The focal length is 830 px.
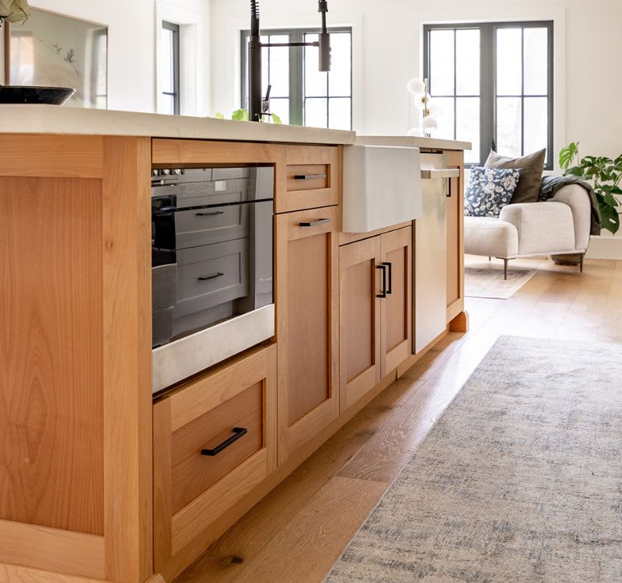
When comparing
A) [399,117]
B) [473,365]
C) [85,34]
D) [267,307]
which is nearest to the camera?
[267,307]

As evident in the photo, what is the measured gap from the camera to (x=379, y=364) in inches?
110

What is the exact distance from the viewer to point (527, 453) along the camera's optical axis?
2311 mm

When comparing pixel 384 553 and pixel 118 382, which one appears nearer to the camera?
pixel 118 382

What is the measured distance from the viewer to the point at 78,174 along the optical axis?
1351mm

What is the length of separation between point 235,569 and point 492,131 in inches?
260

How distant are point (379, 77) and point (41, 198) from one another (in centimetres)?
677

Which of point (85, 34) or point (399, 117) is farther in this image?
point (399, 117)

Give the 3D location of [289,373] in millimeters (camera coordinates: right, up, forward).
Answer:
(-53, -203, 2037)

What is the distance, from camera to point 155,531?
1441 millimetres

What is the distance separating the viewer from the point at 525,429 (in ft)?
8.30

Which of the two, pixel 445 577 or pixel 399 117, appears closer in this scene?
pixel 445 577

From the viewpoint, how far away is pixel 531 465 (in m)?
2.22

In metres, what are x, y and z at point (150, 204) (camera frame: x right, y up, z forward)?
(-0.27, 0.15, 1.37)

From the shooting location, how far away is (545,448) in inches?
92.5

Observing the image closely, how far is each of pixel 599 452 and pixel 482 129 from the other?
18.9 ft

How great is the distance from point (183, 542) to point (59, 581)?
0.75ft

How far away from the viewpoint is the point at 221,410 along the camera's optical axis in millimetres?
1684

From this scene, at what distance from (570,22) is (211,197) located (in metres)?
6.53

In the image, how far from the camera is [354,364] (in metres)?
2.55

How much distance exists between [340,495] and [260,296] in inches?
21.8

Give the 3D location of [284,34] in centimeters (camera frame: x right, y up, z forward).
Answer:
(-25, 249, 800)

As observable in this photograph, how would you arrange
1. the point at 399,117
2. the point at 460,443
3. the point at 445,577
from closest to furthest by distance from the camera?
the point at 445,577, the point at 460,443, the point at 399,117
